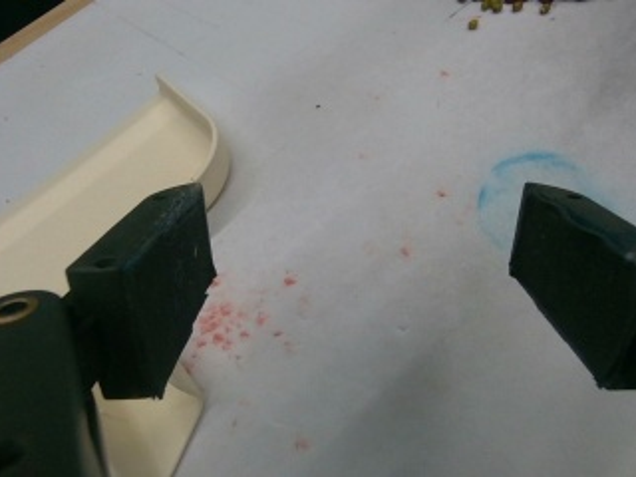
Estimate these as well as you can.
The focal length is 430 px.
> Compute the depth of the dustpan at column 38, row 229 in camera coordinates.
Somewhere near 0.227 meters.
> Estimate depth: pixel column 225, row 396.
Looks like 0.152 meters.
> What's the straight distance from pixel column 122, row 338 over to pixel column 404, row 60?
approx 0.196 meters
